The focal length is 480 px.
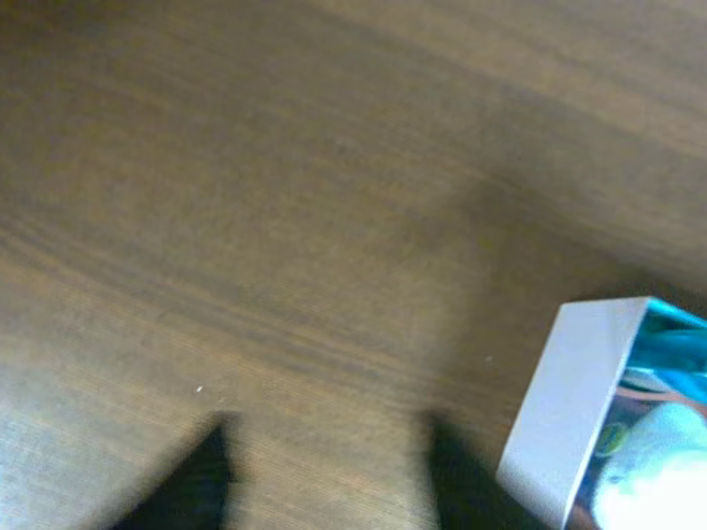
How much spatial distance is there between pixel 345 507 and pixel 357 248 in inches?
7.27

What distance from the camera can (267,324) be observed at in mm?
345

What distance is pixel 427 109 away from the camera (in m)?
0.380

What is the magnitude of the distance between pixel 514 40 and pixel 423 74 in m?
0.084

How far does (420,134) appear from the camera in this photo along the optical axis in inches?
14.81

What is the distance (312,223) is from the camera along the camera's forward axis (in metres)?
0.358

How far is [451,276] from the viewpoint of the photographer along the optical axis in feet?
1.189

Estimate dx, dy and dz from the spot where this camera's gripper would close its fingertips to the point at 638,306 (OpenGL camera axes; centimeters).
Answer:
(16.8, 1.0, -18.4)

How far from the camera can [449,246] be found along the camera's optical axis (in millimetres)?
365

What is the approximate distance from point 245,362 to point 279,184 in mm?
134

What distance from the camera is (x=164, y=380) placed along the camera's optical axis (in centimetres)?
33.3

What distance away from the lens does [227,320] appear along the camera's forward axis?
0.342 m

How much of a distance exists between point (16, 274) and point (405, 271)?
283 millimetres

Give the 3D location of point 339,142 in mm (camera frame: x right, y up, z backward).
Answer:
(-11, 95, -369)

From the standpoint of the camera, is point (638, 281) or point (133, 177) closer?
point (133, 177)

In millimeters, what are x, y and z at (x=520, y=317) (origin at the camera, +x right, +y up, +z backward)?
(125, -39, -363)

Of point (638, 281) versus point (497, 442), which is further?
point (638, 281)

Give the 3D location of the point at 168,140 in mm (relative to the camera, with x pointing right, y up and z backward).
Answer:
(-141, 94, -357)

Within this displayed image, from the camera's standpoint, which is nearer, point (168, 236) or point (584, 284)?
point (168, 236)

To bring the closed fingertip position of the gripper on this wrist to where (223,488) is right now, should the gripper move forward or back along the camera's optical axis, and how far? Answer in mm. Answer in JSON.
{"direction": "back", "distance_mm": 23}

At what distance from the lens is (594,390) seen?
11.02 inches

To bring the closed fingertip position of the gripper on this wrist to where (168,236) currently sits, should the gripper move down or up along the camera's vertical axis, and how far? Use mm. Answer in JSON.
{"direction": "up", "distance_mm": 55}

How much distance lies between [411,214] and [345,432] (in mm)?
167

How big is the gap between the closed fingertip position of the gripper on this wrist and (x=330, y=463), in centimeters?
26.4

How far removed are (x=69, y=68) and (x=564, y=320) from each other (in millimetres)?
420
